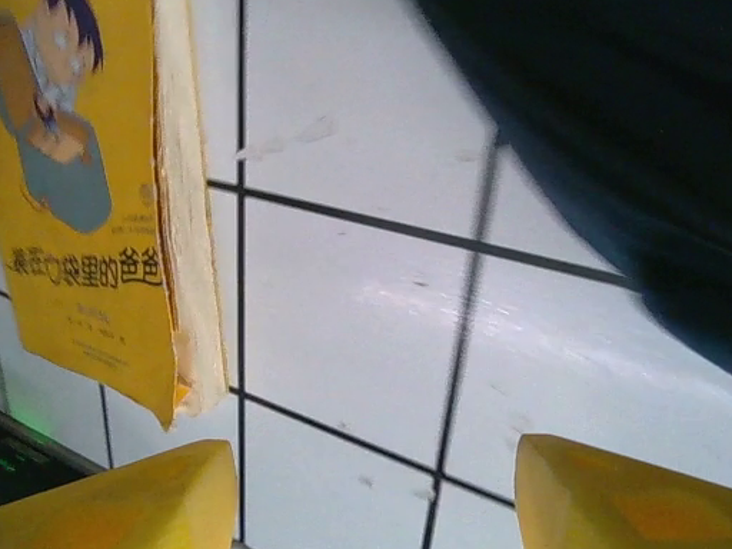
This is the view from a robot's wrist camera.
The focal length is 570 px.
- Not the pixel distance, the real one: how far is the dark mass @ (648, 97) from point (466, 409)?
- 0.124 m
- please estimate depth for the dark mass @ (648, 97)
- 0.149 m
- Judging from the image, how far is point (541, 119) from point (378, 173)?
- 0.060 m
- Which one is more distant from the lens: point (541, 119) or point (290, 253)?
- point (290, 253)
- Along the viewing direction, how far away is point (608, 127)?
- 0.155 m
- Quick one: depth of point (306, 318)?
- 0.236 m
